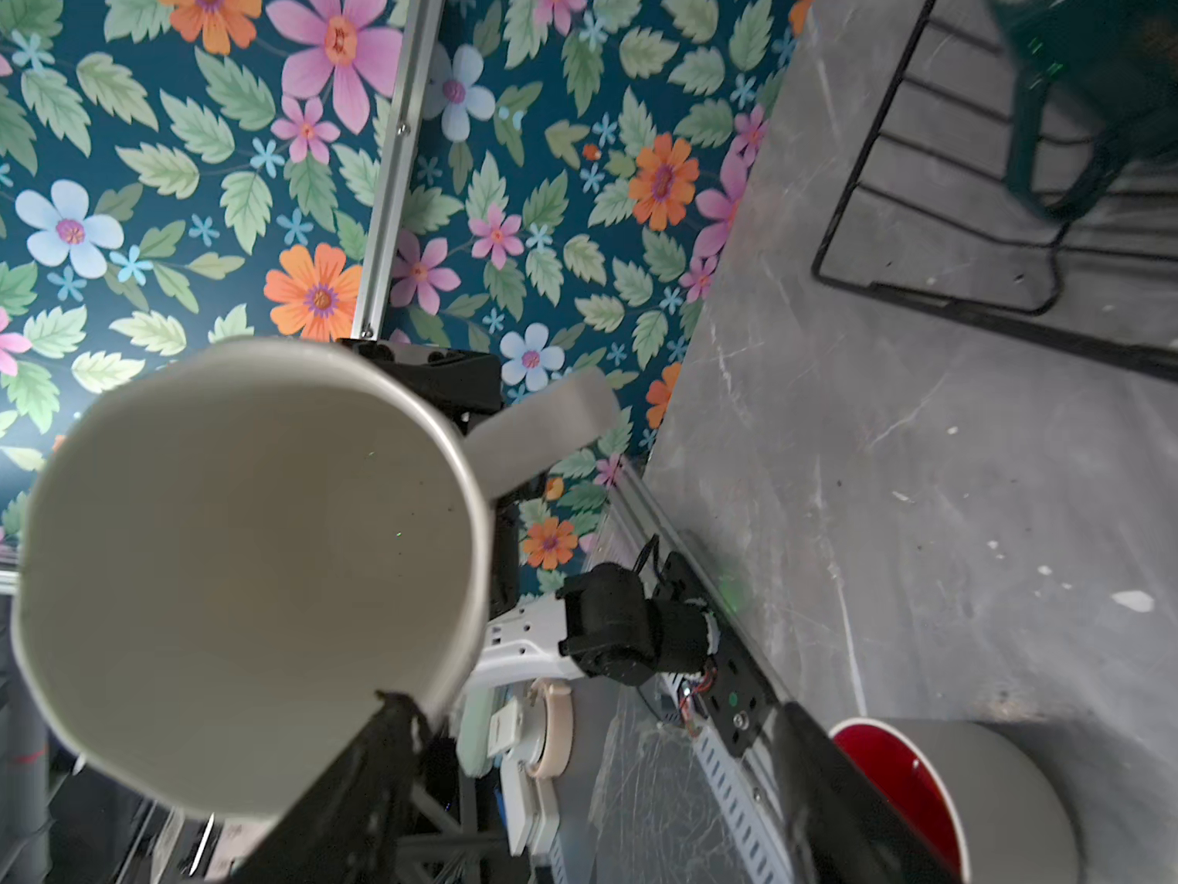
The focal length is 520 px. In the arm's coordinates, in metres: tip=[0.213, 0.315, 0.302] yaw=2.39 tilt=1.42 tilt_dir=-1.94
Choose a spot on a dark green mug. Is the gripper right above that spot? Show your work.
Dark green mug: at (1170, 59)
Where the gripper would land: right of the picture
Error right in the picture: about 0.123 m (measured parallel to the ground, though from here the point appears left of the landing spot)
Error up in the picture: about 0.199 m
Picture right, in the arm's axes = (cos(yaw), sin(yaw)) = (cos(2.39), sin(2.39)) = (-0.731, 0.683)
Picture up, in the arm's axes = (-sin(yaw), cos(yaw)) = (-0.683, -0.731)
Move = error right * picture right + error up * picture up = 0.123 * (-0.731, 0.683) + 0.199 * (-0.683, -0.731) = (-0.226, -0.061) m
New position = tip + move = (0.213, 0.315) + (-0.226, -0.061) = (-0.013, 0.254) m
Distance to move = sqrt((-0.226)^2 + (-0.061)^2) = 0.234 m
Lined up (within 0.02 m)? 0.234 >= 0.02, so no
